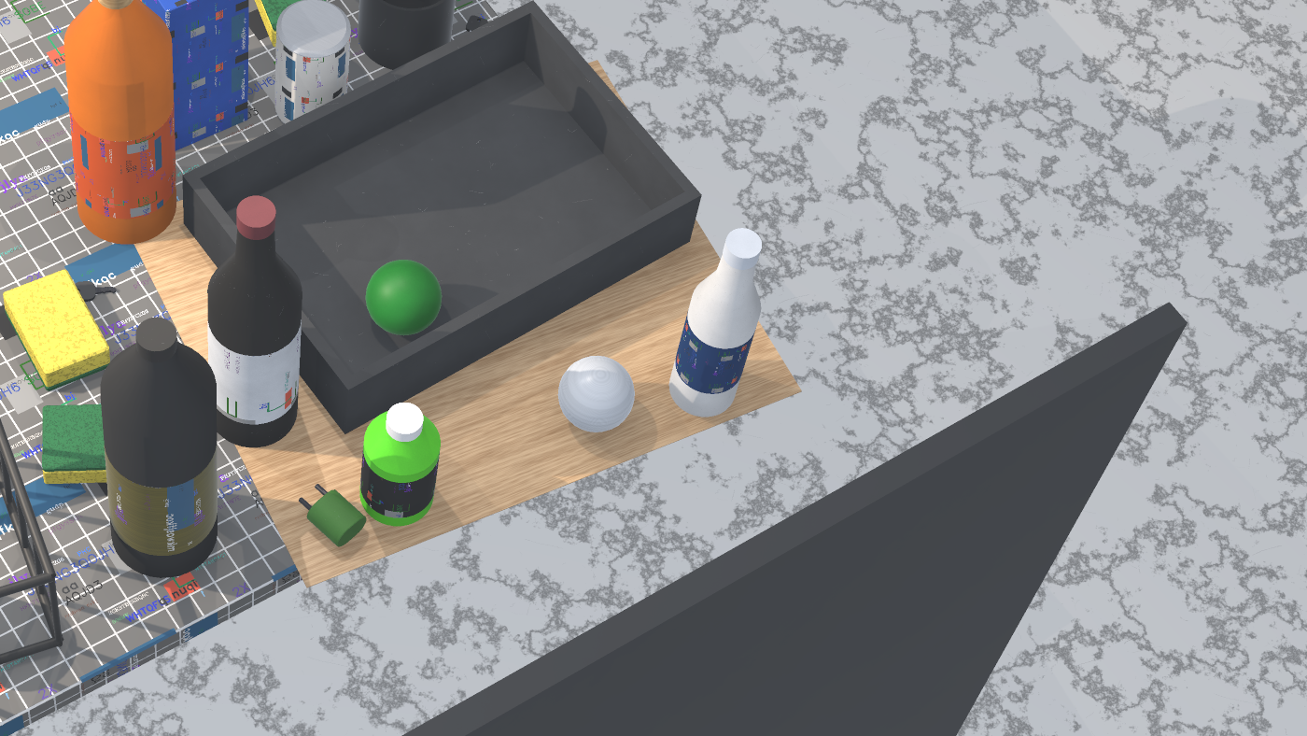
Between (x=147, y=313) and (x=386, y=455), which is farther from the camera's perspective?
(x=147, y=313)

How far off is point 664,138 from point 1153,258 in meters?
0.64

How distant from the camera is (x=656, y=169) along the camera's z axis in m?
2.45

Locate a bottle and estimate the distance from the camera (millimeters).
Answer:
(161, 452), 2067 millimeters

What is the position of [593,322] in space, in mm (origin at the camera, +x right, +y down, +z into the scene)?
(-54, -41, 2431)

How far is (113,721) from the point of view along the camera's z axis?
9.612 feet

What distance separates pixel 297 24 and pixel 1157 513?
1.33m

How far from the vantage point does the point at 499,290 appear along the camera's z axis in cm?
243.2

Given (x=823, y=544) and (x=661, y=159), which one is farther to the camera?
(x=661, y=159)

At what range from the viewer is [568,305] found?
2.43m

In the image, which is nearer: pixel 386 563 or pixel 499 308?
pixel 499 308

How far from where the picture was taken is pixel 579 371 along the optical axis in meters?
2.33

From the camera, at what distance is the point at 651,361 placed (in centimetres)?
241.7

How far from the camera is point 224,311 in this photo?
2.16 meters

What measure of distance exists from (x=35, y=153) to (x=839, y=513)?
3.306 feet

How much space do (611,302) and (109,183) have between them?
45.8cm

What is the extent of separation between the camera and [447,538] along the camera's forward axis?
3100 millimetres

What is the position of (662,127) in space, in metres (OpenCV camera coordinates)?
(0.011, -0.307, 3.449)
